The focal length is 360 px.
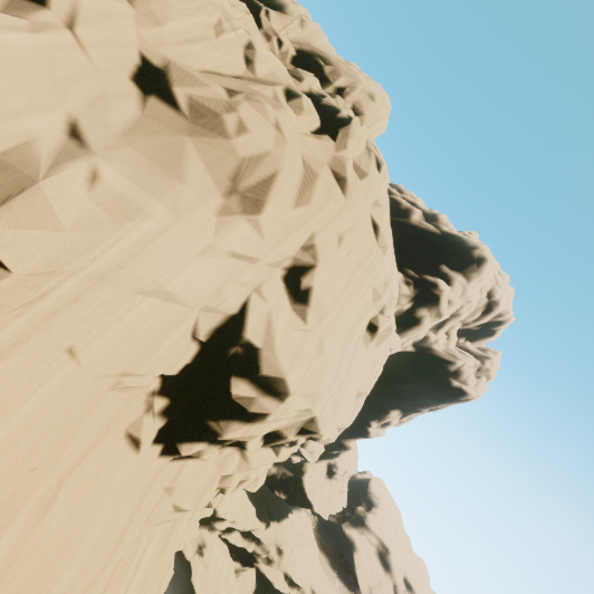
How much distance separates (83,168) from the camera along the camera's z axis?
5647 millimetres

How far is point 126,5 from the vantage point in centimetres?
866

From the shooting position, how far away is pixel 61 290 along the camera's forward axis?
5466mm

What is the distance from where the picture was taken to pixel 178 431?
32.3 ft

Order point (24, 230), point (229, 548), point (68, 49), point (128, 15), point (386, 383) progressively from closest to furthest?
1. point (24, 230)
2. point (68, 49)
3. point (128, 15)
4. point (386, 383)
5. point (229, 548)

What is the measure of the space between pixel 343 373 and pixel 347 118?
34.0 ft

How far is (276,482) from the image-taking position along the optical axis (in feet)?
150

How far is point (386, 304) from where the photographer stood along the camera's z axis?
15177 mm

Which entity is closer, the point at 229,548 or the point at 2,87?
the point at 2,87

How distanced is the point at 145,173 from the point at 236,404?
6506 millimetres

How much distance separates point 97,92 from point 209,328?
18.7 ft

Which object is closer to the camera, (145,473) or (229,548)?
(145,473)

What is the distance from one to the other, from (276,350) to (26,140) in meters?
7.30

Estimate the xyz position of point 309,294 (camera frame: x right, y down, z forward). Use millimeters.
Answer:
(398, -86, 11021)

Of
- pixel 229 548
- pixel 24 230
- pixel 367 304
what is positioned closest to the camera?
pixel 24 230

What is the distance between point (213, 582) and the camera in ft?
108

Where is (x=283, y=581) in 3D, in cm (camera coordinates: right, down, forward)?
(-172, 3517, 4419)

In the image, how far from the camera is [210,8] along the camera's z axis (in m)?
11.3

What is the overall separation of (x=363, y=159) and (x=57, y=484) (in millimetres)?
13689

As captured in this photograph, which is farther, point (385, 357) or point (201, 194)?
point (385, 357)

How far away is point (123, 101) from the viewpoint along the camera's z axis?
7.40 metres

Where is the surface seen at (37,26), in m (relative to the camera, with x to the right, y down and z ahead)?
(-4.88, -5.10, 6.61)

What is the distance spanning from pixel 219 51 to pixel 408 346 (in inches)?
1211
